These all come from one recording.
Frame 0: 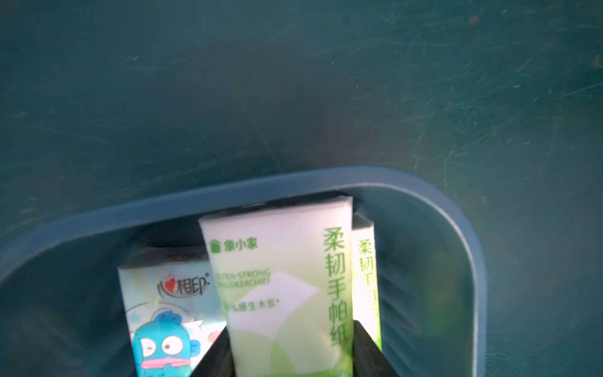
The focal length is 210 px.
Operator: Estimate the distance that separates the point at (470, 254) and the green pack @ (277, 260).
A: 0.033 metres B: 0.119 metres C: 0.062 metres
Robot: C: 0.062 metres
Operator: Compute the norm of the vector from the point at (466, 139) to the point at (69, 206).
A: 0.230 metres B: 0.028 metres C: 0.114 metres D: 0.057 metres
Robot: A: 0.230 metres
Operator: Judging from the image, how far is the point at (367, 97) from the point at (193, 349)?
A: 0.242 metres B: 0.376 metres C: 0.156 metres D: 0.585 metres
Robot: C: 0.156 metres
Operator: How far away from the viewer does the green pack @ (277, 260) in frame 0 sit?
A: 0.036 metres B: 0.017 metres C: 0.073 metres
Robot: C: 0.073 metres
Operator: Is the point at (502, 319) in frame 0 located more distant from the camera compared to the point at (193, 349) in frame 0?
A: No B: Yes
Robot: B: Yes
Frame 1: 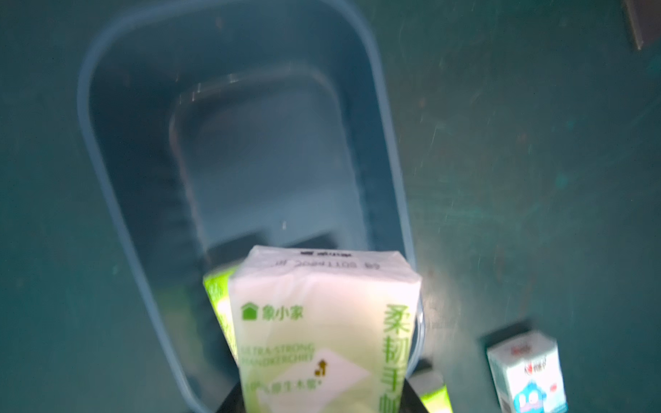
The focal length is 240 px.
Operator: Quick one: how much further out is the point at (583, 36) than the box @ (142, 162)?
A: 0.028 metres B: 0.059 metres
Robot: B: 0.059 metres
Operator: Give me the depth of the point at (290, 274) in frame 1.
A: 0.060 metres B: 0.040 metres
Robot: A: 0.060 metres
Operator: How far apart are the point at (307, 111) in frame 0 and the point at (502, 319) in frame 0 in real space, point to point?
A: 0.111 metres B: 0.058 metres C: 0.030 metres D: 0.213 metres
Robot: D: 0.213 metres
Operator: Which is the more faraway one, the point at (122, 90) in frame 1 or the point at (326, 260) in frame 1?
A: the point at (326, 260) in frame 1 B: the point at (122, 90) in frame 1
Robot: B: the point at (122, 90) in frame 1
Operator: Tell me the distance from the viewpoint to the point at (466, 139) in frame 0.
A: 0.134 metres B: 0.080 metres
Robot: A: 0.134 metres
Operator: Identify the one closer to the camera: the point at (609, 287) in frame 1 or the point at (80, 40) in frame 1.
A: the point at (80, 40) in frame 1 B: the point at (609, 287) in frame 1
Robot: A: the point at (80, 40) in frame 1
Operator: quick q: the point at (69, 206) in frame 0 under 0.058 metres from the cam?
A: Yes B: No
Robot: B: No
